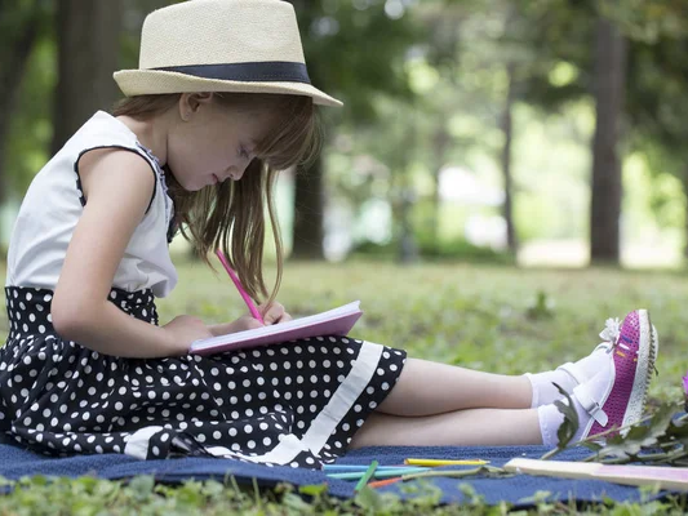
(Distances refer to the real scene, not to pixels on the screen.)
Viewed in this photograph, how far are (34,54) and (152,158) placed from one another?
1359 centimetres

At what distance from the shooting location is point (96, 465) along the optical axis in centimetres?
204

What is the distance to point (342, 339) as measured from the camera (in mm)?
2387

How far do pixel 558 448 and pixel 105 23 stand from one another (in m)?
7.25

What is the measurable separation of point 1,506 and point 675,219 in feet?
91.1

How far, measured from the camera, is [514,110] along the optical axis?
82.8 ft

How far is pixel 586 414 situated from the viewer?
2.37 metres

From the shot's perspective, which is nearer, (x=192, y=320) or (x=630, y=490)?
(x=630, y=490)

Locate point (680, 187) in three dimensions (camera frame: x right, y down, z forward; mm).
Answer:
(7930, -1656, 22218)

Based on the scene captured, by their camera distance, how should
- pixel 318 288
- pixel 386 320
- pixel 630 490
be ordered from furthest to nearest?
1. pixel 318 288
2. pixel 386 320
3. pixel 630 490

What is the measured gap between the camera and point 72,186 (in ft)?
7.33

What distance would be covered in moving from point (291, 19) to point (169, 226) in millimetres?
617

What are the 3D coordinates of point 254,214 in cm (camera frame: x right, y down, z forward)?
(-25, -12, 270)

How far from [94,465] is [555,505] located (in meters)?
0.97

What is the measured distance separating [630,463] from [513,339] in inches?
101

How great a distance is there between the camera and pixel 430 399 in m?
2.43

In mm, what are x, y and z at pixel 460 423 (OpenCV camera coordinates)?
(302, 431, 2456)

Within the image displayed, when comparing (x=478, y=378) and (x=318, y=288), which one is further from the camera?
(x=318, y=288)

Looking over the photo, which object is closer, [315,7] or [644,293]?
[644,293]

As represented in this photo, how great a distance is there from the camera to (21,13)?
42.8ft

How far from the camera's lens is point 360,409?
2.39 m

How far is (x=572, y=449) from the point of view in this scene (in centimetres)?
236

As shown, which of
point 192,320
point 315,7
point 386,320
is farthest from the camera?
point 315,7
